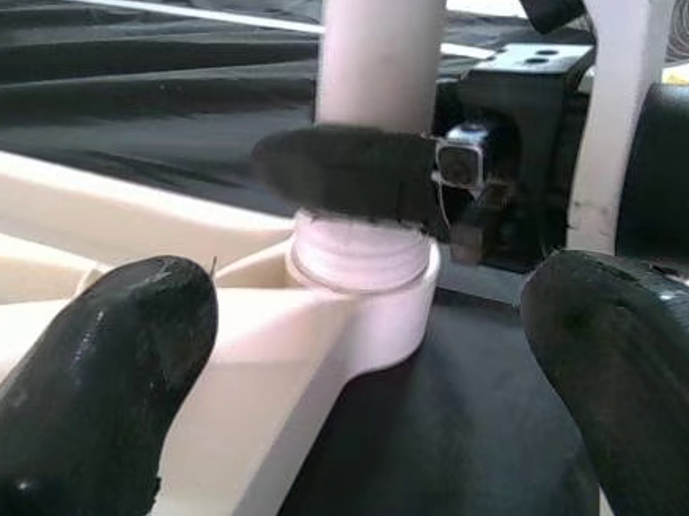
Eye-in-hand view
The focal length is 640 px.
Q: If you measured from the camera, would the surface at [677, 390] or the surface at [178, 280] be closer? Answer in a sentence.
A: In the comparison between the surface at [677, 390] and the surface at [178, 280], the closer to the camera is the surface at [677, 390].
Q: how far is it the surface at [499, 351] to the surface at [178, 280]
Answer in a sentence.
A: The real-world distance between the surface at [499, 351] and the surface at [178, 280] is approximately 17.8 centimetres.
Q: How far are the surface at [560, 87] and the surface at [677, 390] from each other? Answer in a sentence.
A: The segment joining the surface at [560, 87] and the surface at [677, 390] has a length of 9.8 centimetres.
